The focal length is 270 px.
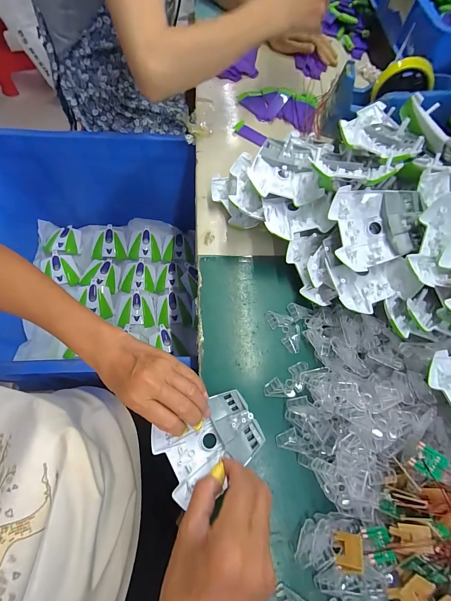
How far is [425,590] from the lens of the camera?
0.253 metres

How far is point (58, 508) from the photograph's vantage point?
0.951 feet

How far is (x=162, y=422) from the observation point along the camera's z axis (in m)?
0.259

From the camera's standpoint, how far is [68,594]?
10.49 inches

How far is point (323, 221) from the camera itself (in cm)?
35.4

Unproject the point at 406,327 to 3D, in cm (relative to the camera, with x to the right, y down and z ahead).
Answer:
(21.0, 3.2, 31.2)

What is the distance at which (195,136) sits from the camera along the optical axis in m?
0.483

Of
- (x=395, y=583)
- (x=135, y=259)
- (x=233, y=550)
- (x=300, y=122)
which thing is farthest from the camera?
(x=135, y=259)

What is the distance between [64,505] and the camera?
293mm

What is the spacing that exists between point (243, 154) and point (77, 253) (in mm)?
594

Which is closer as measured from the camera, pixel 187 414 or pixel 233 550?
pixel 233 550

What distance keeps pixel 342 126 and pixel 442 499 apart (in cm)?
42.9

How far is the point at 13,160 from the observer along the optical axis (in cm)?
58.1

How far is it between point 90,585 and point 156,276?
60.3cm

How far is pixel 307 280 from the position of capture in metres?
0.368

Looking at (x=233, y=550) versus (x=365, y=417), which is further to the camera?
(x=365, y=417)

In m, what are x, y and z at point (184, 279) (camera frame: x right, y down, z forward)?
(-0.112, -0.058, 0.742)

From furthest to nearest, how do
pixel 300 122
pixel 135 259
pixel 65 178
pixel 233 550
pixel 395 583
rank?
pixel 135 259
pixel 65 178
pixel 300 122
pixel 395 583
pixel 233 550

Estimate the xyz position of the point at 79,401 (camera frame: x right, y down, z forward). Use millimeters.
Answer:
(-223, 155, 411)

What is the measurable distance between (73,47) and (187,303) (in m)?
0.572

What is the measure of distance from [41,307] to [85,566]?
278mm

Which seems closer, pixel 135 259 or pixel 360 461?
pixel 360 461

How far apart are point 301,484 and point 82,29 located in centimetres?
79.7
